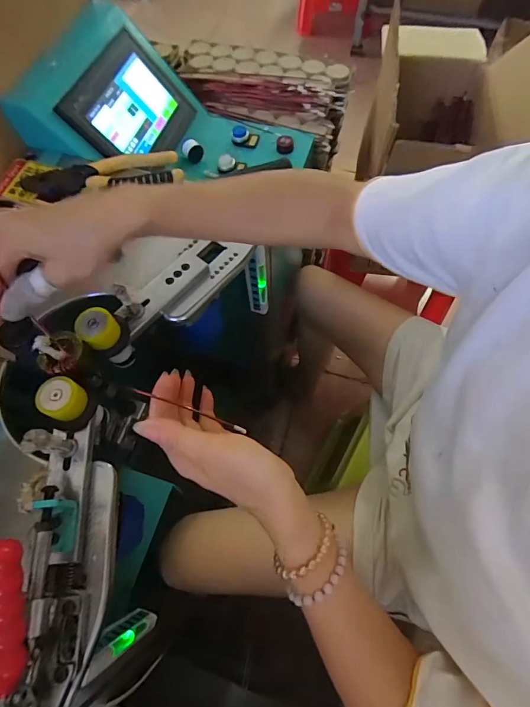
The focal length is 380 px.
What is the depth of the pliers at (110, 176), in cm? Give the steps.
Edge pixels: (20, 186), (178, 160)
Real span parallel to the image plane ≈ 20.5 cm
Apparent span = √((178 − 20)² + (186 − 160)²) = 160 px
Depth = focal length × real span ÷ apparent span = 380 × 20.5 ÷ 160 = 48.7 cm
